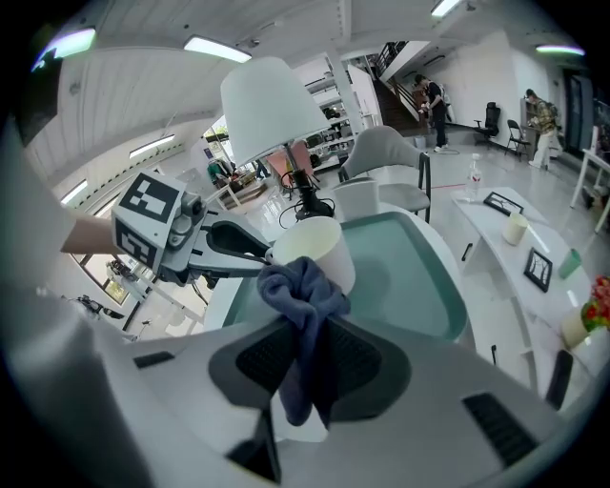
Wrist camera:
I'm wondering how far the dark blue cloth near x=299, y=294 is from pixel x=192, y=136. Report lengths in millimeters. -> 5511
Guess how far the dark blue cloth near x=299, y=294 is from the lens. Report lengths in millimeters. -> 106
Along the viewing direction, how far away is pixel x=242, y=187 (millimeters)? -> 3953
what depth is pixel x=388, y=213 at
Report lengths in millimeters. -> 272
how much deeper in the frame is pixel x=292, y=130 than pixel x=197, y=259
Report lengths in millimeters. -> 50
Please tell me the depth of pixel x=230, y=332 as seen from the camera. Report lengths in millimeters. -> 67
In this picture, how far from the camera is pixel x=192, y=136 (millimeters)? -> 2995
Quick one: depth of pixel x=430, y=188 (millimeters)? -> 596
